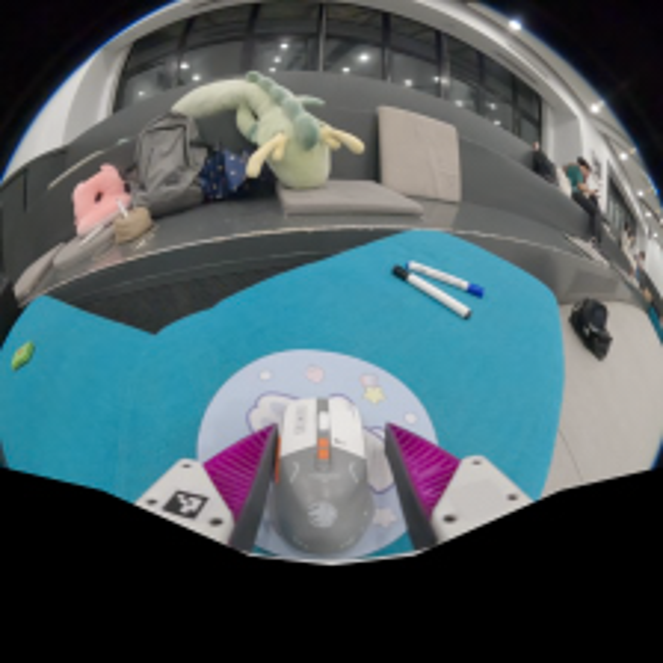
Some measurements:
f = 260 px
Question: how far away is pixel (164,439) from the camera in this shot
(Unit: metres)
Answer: In this image, the depth of pixel (164,439) is roughly 0.178 m.

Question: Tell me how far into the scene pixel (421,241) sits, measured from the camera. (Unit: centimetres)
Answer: In camera coordinates, pixel (421,241) has a depth of 57.1 cm.

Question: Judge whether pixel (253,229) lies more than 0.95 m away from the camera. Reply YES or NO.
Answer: NO

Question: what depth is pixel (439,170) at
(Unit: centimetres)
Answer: Measured from the camera, pixel (439,170) is 101.8 cm away.

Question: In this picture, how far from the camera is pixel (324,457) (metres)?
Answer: Pixel (324,457) lies at roughly 0.145 m from the camera.

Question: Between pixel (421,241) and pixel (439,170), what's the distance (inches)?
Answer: The straight-line distance between pixel (421,241) and pixel (439,170) is 31.4 in.

